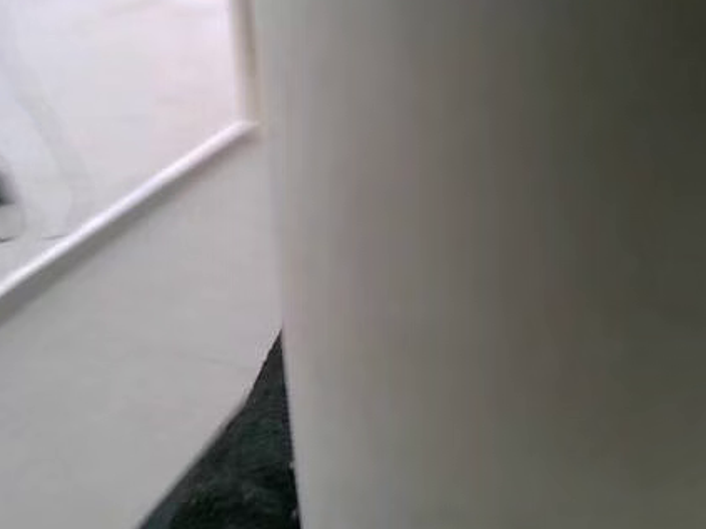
The range from the camera to the leg near (583, 262) is 5 cm.
Along the camera's viewing axis, point (403, 202) is 5 cm out.
Of point (398, 70) and point (236, 471), nearest the camera position is point (398, 70).
Seen from the camera, point (558, 421) lies at a depth of 5 cm.
The camera is separated from point (464, 431) by 6 cm.
Point (519, 214) lies at roughly 5 cm from the camera.
A straight line from point (558, 421) to point (398, 70) would be 3 cm long.
The range from the camera to point (209, 488) is 7 cm.
